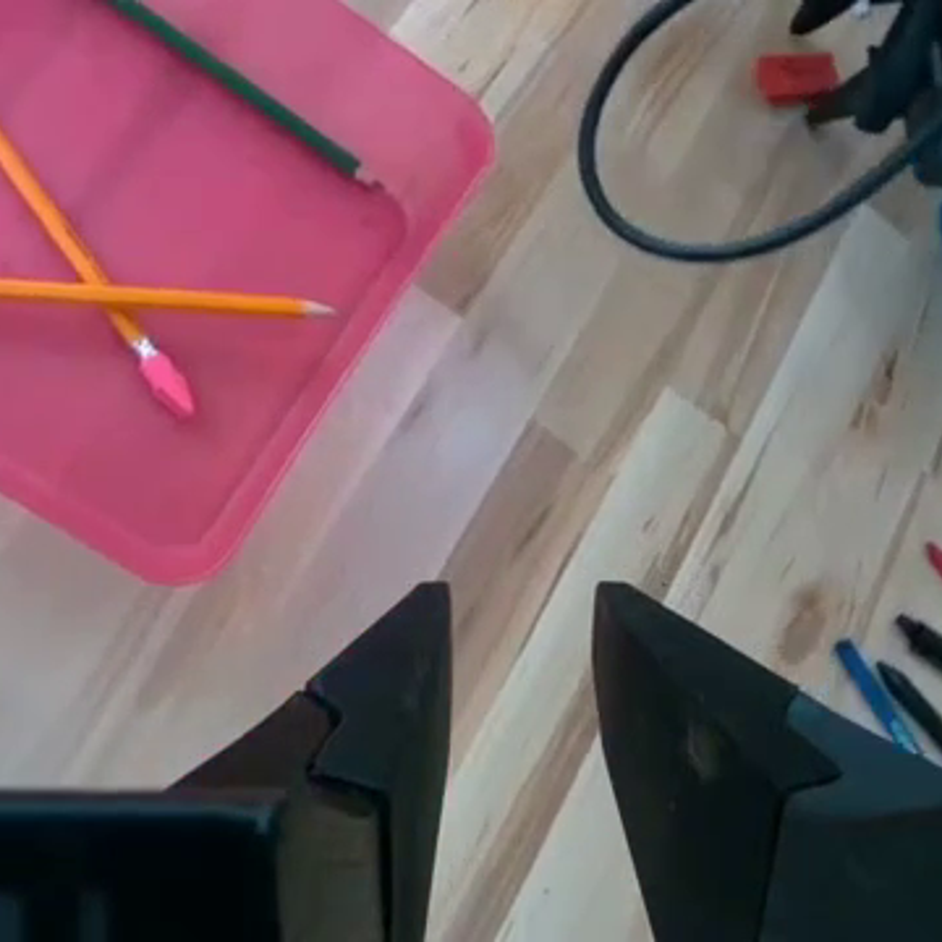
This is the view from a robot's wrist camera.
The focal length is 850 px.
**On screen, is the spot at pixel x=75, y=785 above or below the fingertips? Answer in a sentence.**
The spot at pixel x=75, y=785 appears below the fingertips in the image.

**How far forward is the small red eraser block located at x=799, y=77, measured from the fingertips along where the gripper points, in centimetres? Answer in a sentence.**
Depth-wise, along the approach, the small red eraser block located at x=799, y=77 lies in front of the fingers by 35cm.

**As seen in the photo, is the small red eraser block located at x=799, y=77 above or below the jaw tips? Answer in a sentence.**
The small red eraser block located at x=799, y=77 appears above the jaw tips in the photo.

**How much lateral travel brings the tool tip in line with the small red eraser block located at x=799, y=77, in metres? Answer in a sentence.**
In the left-right direction, the small red eraser block located at x=799, y=77 is displaced from the claw by 0.15m right.

